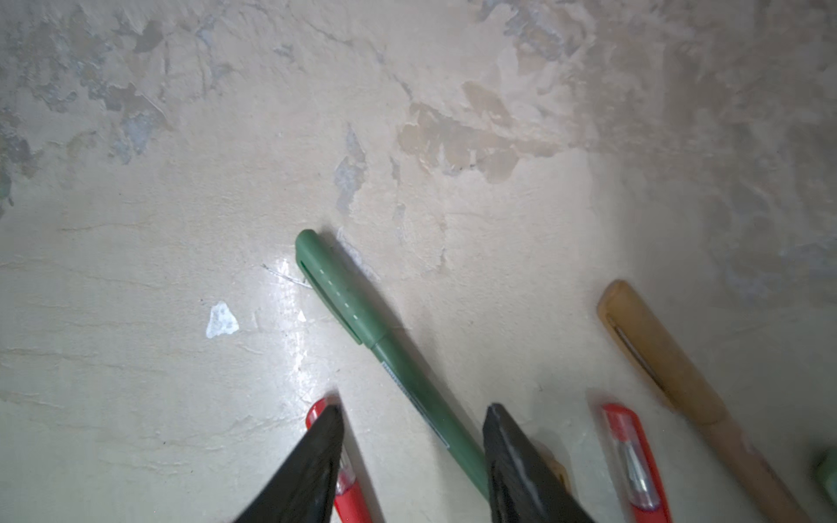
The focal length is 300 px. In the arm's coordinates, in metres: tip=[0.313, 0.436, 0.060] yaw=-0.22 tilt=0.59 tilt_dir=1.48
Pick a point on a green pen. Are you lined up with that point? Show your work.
Green pen: at (329, 278)
Where the gripper would land: (417, 391)
Gap right in the picture: about -0.038 m
Gap up in the picture: about 0.046 m
Picture right, in the arm's axes = (cos(yaw), sin(yaw)) = (cos(-0.22), sin(-0.22)) = (0.976, -0.218)
Picture up, in the arm's axes = (-sin(yaw), cos(yaw)) = (0.218, 0.976)
Move = gap right * picture right + gap up * picture up = -0.038 * (0.976, -0.218) + 0.046 * (0.218, 0.976) = (-0.027, 0.053) m
New position = tip + move = (0.313, 0.436) + (-0.027, 0.053) = (0.286, 0.489) m
Distance to move = sqrt((-0.027)^2 + 0.053^2) = 0.059 m
Lined up (within 0.02 m)? 0.059 >= 0.02, so no
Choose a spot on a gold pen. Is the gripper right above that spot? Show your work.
Gold pen: at (634, 327)
Where the gripper would land: (417, 391)
Gap right in the picture: about 0.088 m
Gap up in the picture: about 0.027 m
Picture right, in the arm's axes = (cos(yaw), sin(yaw)) = (cos(-0.22), sin(-0.22)) = (0.976, -0.218)
Picture up, in the arm's axes = (-sin(yaw), cos(yaw)) = (0.218, 0.976)
Move = gap right * picture right + gap up * picture up = 0.088 * (0.976, -0.218) + 0.027 * (0.218, 0.976) = (0.092, 0.007) m
New position = tip + move = (0.313, 0.436) + (0.092, 0.007) = (0.405, 0.443) m
Distance to move = sqrt(0.092^2 + 0.007^2) = 0.092 m
Lined up (within 0.02 m)? 0.092 >= 0.02, so no
